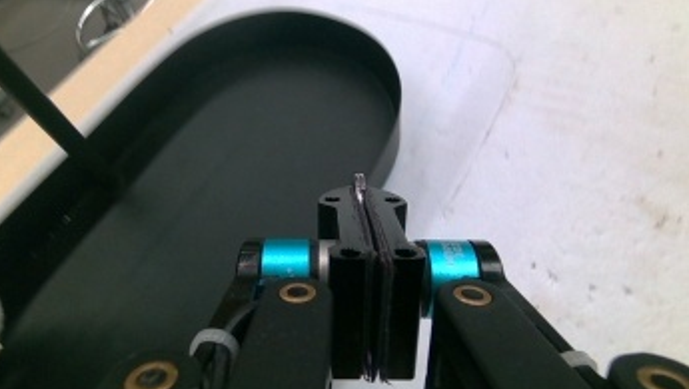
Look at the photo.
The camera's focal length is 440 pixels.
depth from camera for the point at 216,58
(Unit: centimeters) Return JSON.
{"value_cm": 28.5}

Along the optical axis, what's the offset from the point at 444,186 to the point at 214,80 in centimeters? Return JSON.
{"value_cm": 5.2}

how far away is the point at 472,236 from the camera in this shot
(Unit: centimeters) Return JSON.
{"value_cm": 21.6}

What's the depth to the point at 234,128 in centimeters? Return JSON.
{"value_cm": 26.3}

